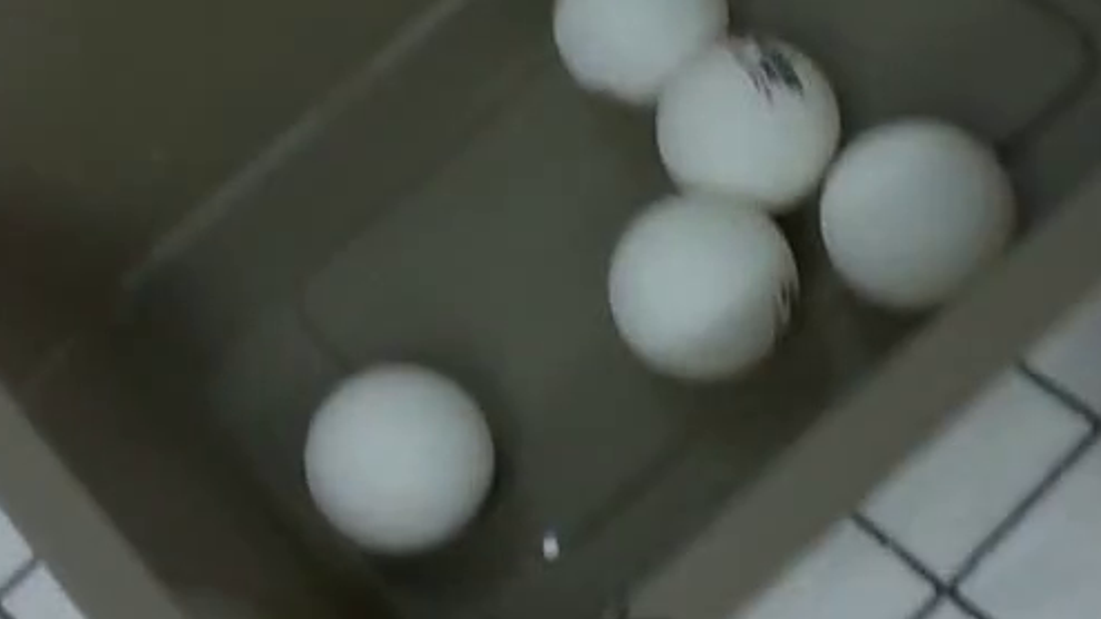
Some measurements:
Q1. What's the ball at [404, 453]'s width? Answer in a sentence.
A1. To fit around the ball at [404, 453], the fingers should spread 3.9 cm.

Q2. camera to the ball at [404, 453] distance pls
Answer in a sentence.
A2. The ball at [404, 453] appears at a camera distance of 40.9 cm.

